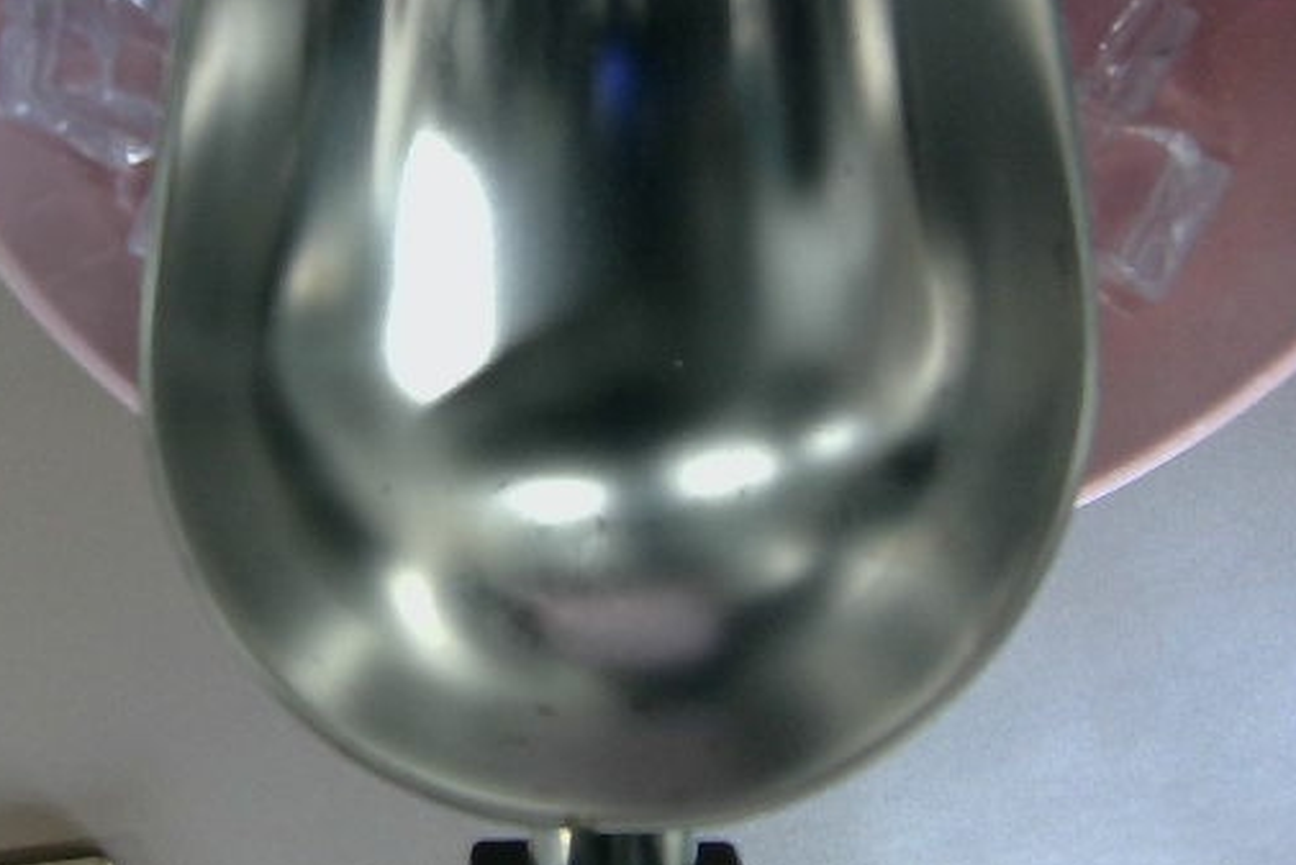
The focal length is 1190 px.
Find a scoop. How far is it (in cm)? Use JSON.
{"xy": [619, 296], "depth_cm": 13.6}
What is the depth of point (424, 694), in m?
0.131
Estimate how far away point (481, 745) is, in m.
0.130
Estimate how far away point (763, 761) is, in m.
0.129
